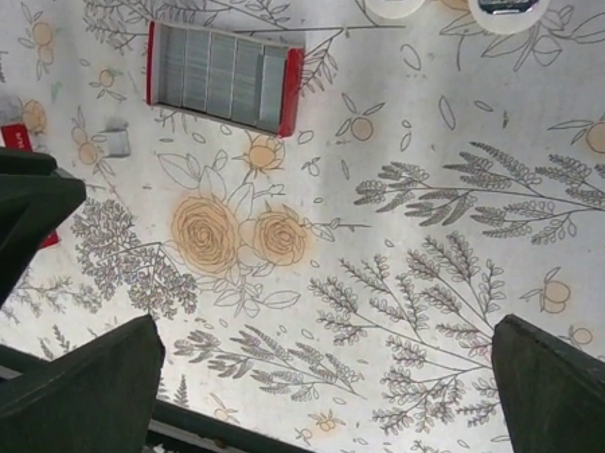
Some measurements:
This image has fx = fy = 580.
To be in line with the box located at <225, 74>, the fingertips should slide four centimetres to the left.
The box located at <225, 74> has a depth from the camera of twenty-four centimetres.
